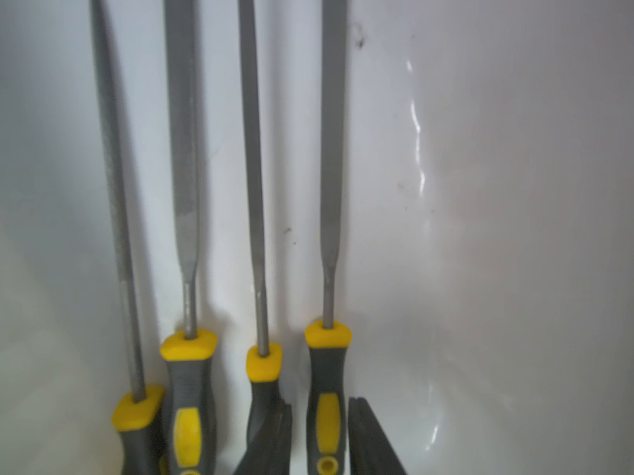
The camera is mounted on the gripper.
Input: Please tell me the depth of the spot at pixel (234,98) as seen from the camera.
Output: 8.0 cm or so.
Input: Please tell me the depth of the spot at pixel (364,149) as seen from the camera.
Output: 8.8 cm or so.
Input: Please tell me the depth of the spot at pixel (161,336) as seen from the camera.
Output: 9.4 cm or so.
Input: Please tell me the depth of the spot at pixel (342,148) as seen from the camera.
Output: 8.7 cm or so.
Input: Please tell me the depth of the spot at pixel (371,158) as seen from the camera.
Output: 8.9 cm or so.
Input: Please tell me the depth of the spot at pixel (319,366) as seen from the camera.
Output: 9.4 cm or so.
